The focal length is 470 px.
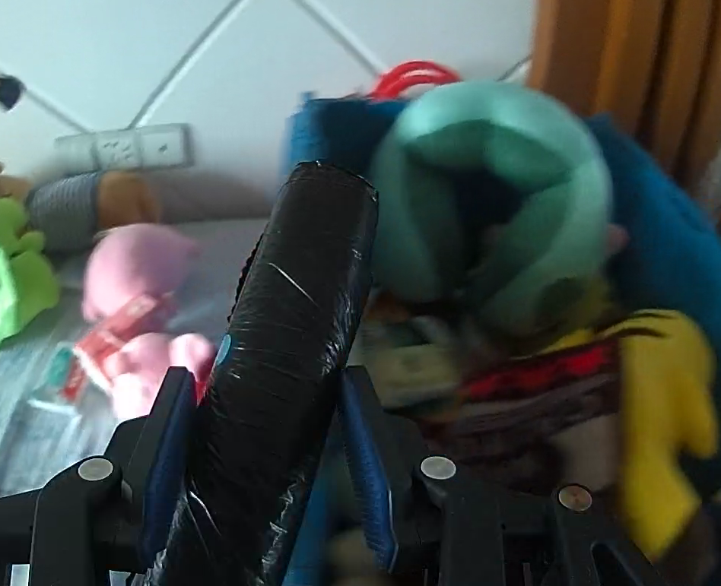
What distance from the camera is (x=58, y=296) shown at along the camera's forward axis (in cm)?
60.7

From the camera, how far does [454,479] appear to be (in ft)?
0.25

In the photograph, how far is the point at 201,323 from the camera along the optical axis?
0.65 metres

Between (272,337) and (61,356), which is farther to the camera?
(61,356)

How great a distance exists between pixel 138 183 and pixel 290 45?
0.34 meters

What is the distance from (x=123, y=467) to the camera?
72 millimetres

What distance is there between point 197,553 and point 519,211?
0.45 m

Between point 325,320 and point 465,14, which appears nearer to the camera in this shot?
point 325,320

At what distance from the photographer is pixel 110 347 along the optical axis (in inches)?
19.63

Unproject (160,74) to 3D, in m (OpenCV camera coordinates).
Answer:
(-0.321, -0.365, 0.666)

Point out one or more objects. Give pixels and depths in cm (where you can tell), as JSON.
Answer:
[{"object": "pink pig plush", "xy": [144, 269], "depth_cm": 58.0}, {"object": "yellow plush", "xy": [665, 407]}, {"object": "black wrapped cylinder", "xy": [284, 384], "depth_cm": 10.9}, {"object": "red tissue pack", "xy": [119, 331], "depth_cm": 51.5}, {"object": "flat packet", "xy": [64, 375], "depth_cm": 52.7}, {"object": "teal neck pillow", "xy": [496, 186], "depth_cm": 48.5}]

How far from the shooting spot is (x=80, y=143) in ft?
2.33

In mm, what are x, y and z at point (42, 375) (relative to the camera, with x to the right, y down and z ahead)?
(-431, 126, 534)

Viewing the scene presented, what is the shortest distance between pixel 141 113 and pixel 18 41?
0.27 m

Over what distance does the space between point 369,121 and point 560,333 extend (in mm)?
325

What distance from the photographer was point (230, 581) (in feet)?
0.27

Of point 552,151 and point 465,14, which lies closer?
point 552,151

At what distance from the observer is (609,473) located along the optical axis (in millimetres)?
246
